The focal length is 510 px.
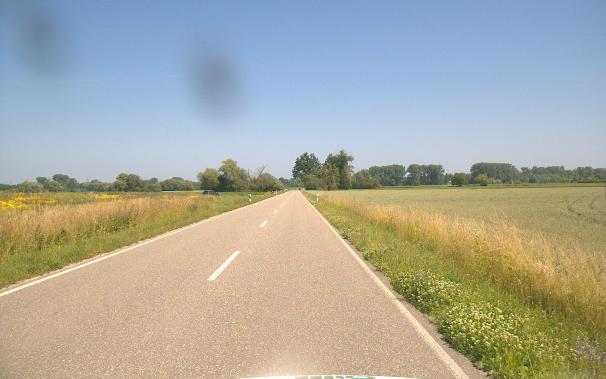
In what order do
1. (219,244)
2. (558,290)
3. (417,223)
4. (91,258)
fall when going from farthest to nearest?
(417,223)
(219,244)
(91,258)
(558,290)

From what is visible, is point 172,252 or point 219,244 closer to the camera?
point 172,252

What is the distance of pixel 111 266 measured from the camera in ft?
33.3

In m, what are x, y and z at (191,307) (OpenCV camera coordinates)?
(-1.50, 1.49, 6.57)

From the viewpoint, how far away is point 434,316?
240 inches

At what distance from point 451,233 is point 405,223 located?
5.21m

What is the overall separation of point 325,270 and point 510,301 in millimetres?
4135

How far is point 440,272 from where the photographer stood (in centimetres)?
762

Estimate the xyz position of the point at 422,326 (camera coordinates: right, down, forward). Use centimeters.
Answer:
(130, 151, 579)

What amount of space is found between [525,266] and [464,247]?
285 centimetres

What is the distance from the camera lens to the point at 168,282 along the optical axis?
8.35 metres

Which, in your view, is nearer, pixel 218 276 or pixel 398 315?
pixel 398 315

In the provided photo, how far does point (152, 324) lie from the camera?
226 inches

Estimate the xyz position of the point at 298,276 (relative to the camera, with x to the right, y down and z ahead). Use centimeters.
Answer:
(-16, 151, 896)

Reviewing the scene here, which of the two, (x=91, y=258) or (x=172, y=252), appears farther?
(x=172, y=252)

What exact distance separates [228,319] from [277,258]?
16.9ft

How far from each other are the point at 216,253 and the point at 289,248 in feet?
6.59

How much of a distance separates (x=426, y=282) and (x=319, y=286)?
179 centimetres

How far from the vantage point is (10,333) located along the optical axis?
5528 mm

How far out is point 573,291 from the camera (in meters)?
6.59

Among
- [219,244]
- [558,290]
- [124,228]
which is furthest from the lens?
[124,228]

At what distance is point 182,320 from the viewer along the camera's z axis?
5.95 metres

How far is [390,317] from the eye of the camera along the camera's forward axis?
620 cm
